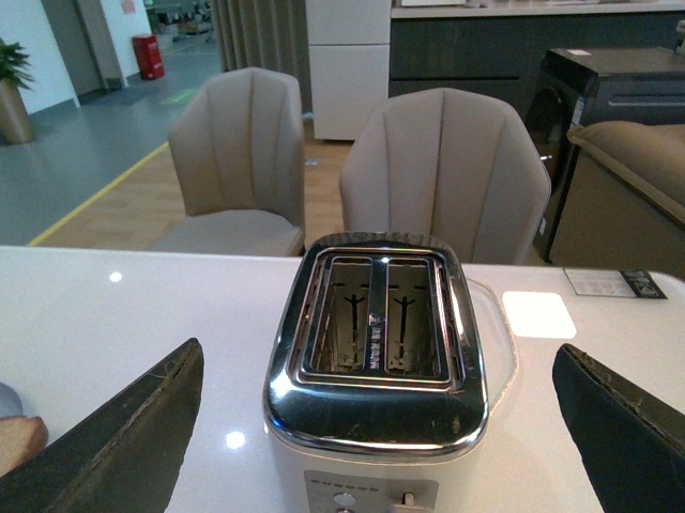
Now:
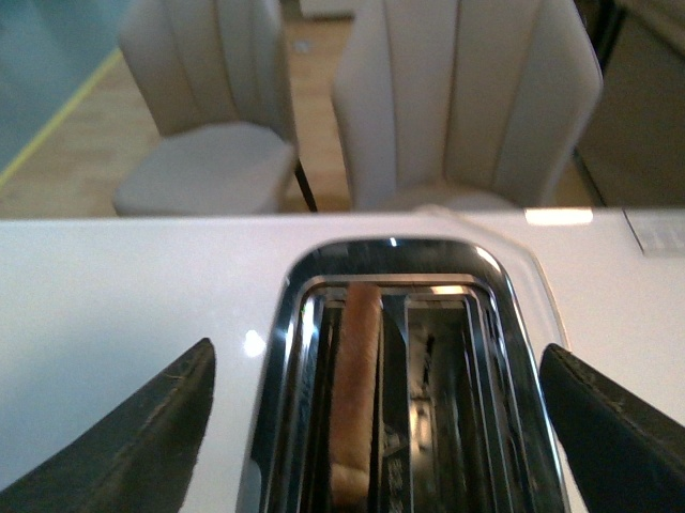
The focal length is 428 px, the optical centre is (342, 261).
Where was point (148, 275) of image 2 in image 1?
[182, 291]
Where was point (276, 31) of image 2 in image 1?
[297, 137]
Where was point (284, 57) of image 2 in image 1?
[301, 157]
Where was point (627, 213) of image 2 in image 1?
[566, 270]
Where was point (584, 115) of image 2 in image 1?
[540, 211]
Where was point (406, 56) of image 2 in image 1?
[399, 159]
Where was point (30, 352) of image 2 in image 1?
[79, 338]
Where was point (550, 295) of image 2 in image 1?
[504, 319]
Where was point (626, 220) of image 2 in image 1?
[564, 274]
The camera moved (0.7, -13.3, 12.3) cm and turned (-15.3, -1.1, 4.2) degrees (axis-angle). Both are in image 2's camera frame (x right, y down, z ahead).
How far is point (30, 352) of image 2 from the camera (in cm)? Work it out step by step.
Same point in image 1: (79, 338)
Lens distortion: small
With the camera's turn undone = (79, 338) rotated by (15.3, 1.1, -4.2) degrees = (97, 241)
Disparity in y = 241 − 352 = -111 px
Pixels from centre = 241 − 261 = -20 px
Depth = (focal length × move down − pixels from centre × move ahead) ÷ disparity = (428 × (-13.3) − (-20) × 12.3) ÷ (-111) = (-5692.4 − (-246)) ÷ (-111) = -5446.4 ÷ (-111) = 49.1 cm
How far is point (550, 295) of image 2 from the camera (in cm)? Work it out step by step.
Same point in image 1: (504, 319)
Lens distortion: small
With the camera's turn undone = (504, 319) rotated by (15.3, 1.1, -4.2) degrees = (514, 192)
Disparity in y = 192 − 295 = -103 px
Pixels from centre = 192 − 261 = -69 px
Depth = (focal length × move down − pixels from centre × move ahead) ÷ disparity = (428 × (-13.3) − (-69) × 12.3) ÷ (-103) = (-5692.4 − (-848.7)) ÷ (-103) = -4843.7 ÷ (-103) = 47.0 cm
